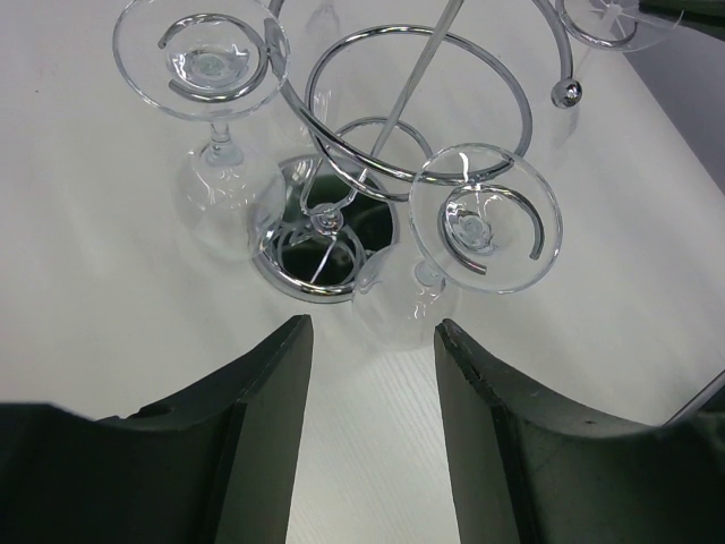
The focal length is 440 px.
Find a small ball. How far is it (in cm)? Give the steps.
Position in the image: (568, 91)
Edge pixels: (552, 94), (581, 94)
Apparent span = 581 - 552 = 29 px
Real span ≈ 1.3 cm
Distance from the camera = focal length · real span / apparent span = 440 · 1.3 / 29 = 19.7 cm
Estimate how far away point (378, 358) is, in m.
0.407
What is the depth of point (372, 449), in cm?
38.3
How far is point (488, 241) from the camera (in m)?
0.191
